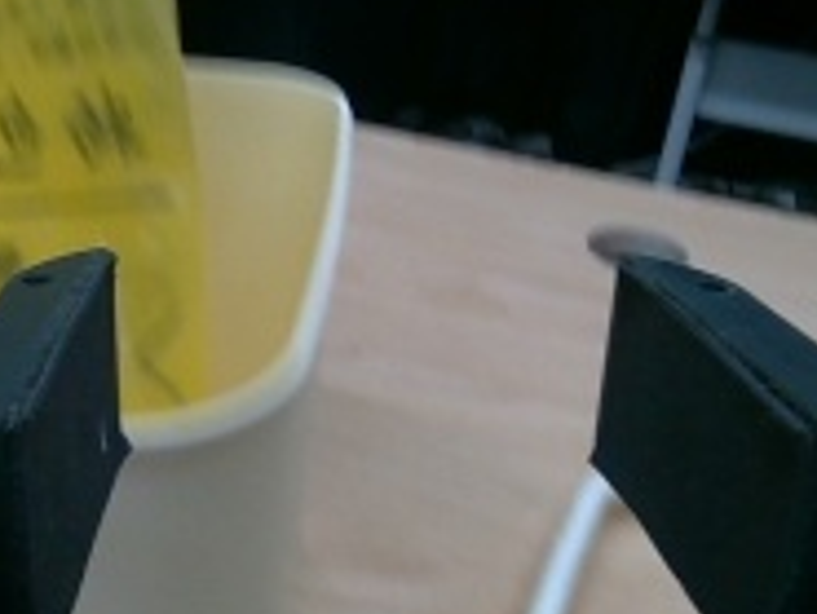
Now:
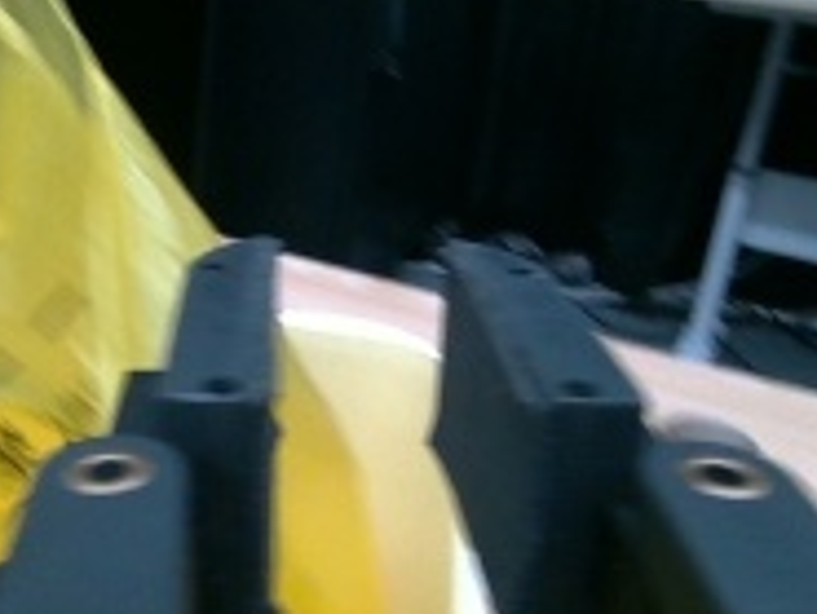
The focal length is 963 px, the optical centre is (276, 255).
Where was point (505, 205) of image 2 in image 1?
[467, 87]
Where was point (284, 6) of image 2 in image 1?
out of view
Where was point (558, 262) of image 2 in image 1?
[524, 143]
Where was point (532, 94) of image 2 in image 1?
out of view
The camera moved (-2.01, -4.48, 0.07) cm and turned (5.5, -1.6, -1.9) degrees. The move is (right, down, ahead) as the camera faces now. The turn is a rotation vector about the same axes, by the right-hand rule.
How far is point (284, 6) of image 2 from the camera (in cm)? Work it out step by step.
In image 1: out of view, so can't triangulate
Depth by eye ≈ 155.6 cm
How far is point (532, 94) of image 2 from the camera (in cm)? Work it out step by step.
In image 1: out of view, so can't triangulate
Depth by eye ≈ 214.6 cm
